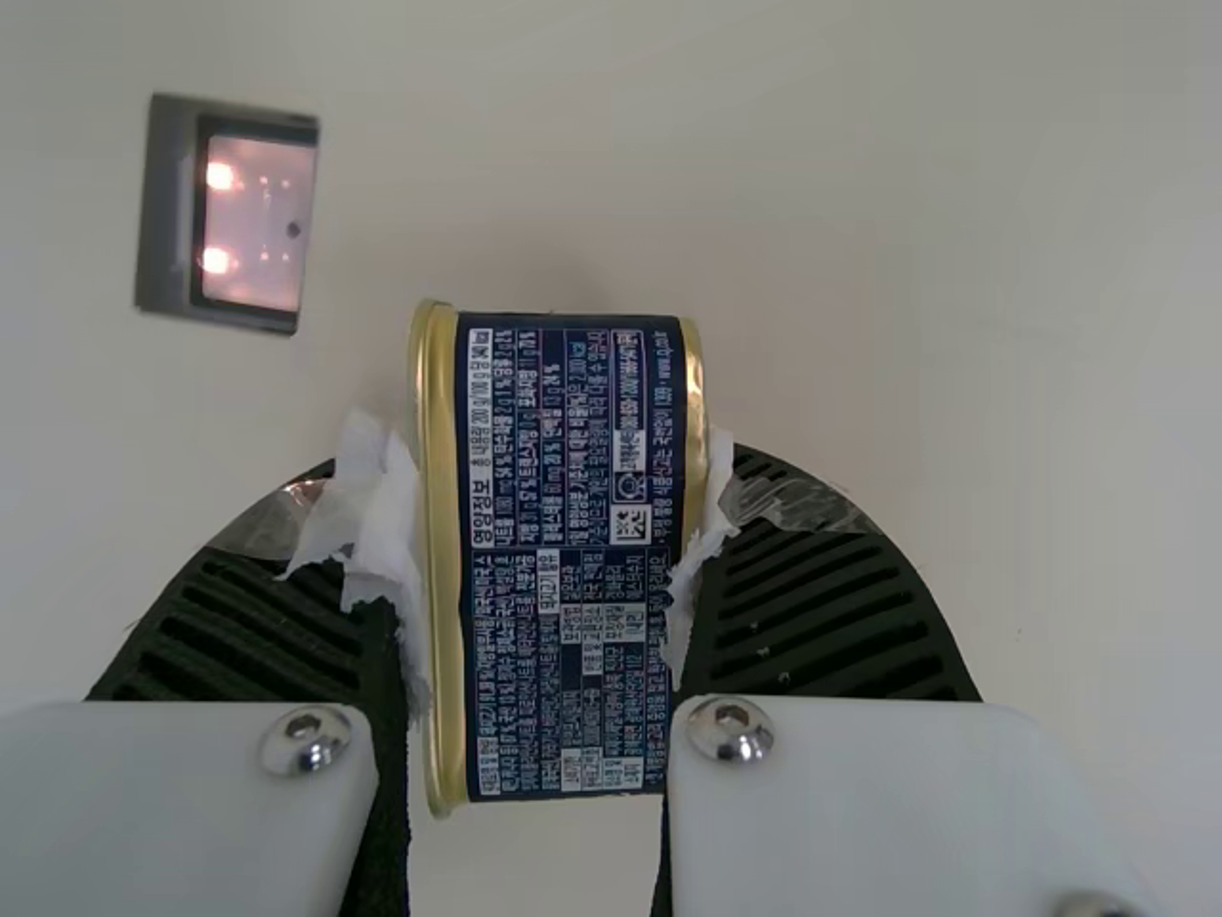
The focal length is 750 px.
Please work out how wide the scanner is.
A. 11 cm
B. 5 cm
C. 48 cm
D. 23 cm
B
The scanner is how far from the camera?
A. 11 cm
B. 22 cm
B
